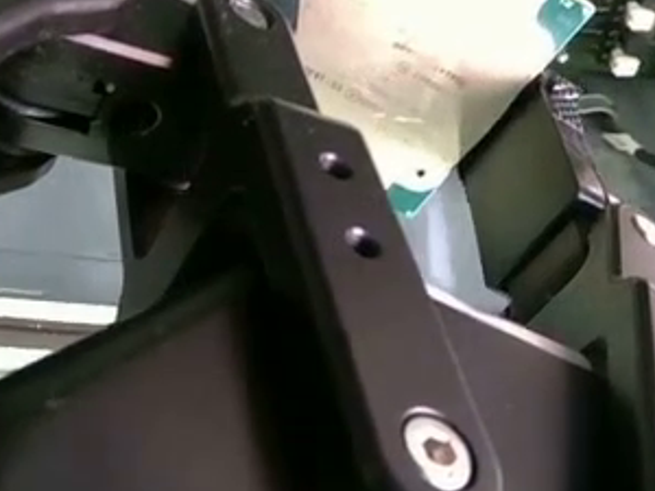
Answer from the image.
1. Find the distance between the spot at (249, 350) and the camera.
Its depth is about 0.076m.
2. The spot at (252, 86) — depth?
0.102m or so.
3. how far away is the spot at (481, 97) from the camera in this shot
About 0.151m from the camera.
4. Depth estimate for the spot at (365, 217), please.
About 0.087m.
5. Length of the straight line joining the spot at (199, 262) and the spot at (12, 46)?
They're about 0.031m apart.
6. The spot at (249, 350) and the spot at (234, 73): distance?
The distance is about 0.040m.
